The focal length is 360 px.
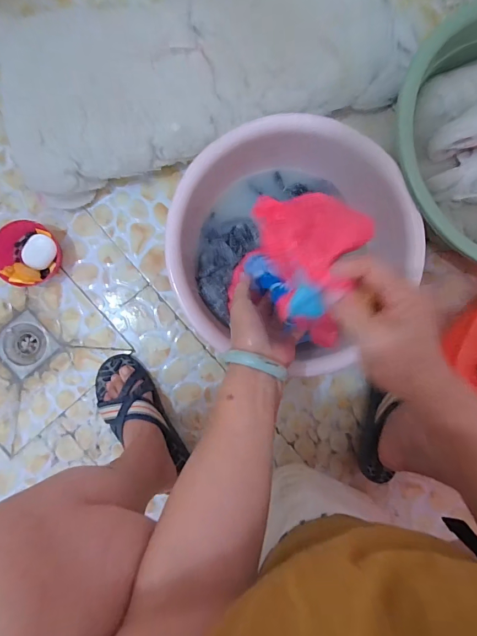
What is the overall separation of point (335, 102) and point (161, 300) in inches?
19.51

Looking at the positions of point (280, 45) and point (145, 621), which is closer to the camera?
point (145, 621)

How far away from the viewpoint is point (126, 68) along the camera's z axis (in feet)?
1.882

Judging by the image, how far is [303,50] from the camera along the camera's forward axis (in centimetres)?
57.3

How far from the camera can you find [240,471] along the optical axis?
31.3 centimetres

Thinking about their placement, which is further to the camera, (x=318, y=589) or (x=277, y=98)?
(x=277, y=98)

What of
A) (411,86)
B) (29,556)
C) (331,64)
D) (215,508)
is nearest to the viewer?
(29,556)

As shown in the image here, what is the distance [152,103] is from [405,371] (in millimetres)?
576

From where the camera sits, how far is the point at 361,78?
0.628 metres

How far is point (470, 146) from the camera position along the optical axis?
1.845ft

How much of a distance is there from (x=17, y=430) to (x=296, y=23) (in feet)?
2.841

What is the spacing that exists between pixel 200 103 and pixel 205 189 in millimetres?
146

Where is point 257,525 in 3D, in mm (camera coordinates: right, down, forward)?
(15, 168, 299)

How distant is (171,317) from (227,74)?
44.0 cm

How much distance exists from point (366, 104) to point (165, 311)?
547 millimetres

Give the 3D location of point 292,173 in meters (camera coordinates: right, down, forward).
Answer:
(0.096, -0.260, 0.628)

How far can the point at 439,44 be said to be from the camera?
51.5 centimetres

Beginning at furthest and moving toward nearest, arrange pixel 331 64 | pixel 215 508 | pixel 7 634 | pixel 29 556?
pixel 331 64
pixel 215 508
pixel 29 556
pixel 7 634

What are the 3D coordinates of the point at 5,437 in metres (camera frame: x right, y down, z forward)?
(-0.435, 0.220, 0.664)

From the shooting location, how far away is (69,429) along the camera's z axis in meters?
0.672

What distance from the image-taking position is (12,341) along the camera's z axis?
0.665 m

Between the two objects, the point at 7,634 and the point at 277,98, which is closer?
the point at 7,634

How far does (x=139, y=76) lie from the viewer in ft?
1.890
